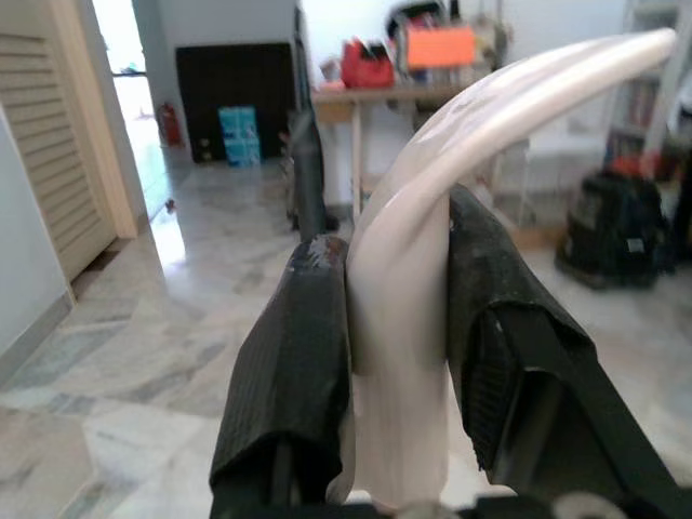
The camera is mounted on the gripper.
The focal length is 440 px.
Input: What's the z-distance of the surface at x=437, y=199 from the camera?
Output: 0.069 m
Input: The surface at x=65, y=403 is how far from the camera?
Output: 1.132 m
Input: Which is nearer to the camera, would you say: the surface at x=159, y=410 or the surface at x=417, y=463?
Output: the surface at x=417, y=463
